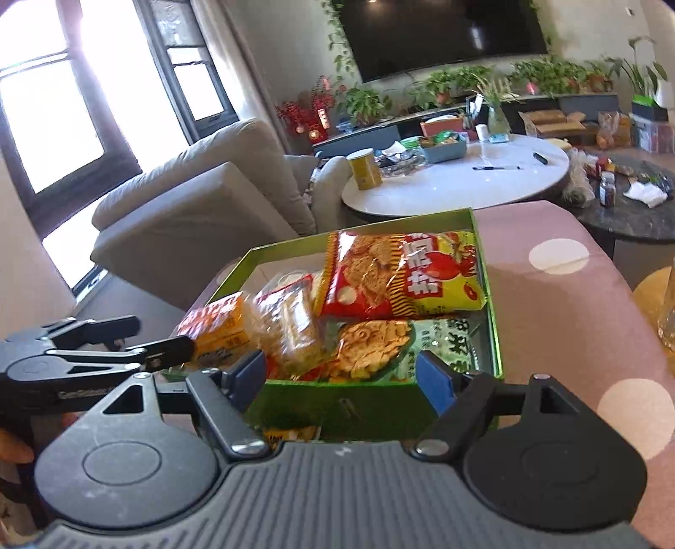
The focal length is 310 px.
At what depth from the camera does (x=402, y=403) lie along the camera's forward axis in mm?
170

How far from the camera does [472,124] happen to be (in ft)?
3.50

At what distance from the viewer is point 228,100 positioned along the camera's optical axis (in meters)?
2.01

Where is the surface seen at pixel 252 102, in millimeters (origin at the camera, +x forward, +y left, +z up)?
(1969, 663, 1329)

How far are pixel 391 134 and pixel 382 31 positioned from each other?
34.22 inches

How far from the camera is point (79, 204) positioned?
915mm

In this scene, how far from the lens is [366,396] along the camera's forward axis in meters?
0.17

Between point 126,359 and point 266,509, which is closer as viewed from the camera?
point 266,509

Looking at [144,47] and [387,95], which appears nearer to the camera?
[144,47]

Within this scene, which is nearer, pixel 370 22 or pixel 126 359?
pixel 126 359

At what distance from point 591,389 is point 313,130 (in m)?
2.45

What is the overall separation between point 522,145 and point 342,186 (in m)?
0.66

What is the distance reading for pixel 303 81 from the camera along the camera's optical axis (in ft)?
7.04

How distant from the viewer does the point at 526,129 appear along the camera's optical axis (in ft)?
5.66

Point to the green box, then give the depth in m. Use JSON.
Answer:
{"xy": [379, 405], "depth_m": 0.177}

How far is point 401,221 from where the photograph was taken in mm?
321

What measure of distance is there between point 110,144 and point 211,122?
0.92 meters

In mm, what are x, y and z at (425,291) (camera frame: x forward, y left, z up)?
(237, -65, -7)
